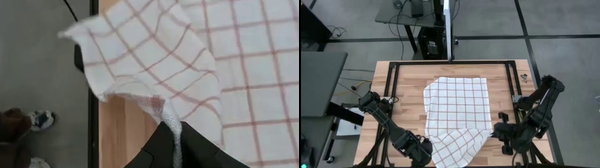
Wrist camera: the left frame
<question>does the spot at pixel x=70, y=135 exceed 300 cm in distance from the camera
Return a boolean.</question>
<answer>false</answer>
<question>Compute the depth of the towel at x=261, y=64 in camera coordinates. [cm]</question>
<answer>37.3</answer>
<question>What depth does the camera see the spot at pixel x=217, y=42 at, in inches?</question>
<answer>15.8</answer>
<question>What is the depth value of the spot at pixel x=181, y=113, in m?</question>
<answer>0.352</answer>
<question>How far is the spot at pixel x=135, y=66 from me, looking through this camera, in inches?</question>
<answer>16.2</answer>
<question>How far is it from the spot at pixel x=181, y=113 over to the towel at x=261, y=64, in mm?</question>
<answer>171</answer>
